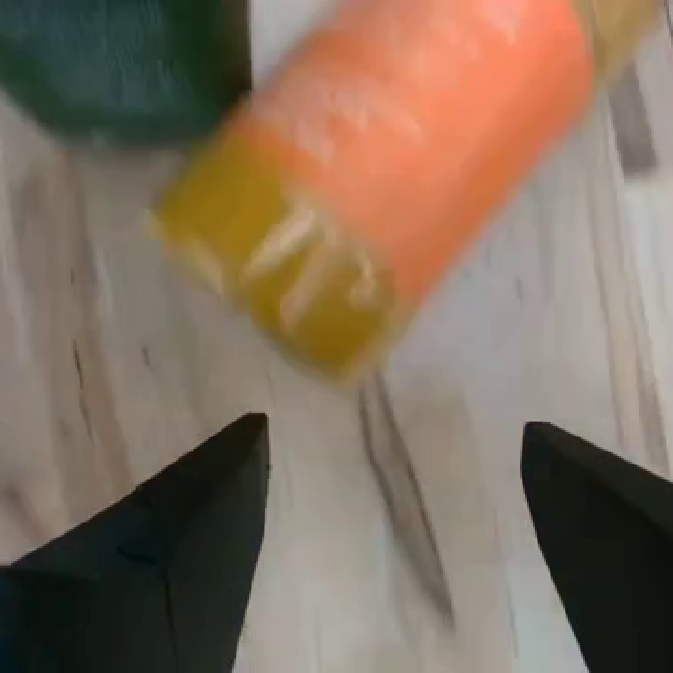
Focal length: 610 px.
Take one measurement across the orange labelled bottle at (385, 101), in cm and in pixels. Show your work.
Actual size: about 4.0 cm
Endpoints: (309, 36), (503, 200)
Apparent size = sqrt((503 - 309)^2 + (200 - 36)^2) = 254 px
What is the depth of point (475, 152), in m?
0.09
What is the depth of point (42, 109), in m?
0.10
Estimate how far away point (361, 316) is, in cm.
9.0
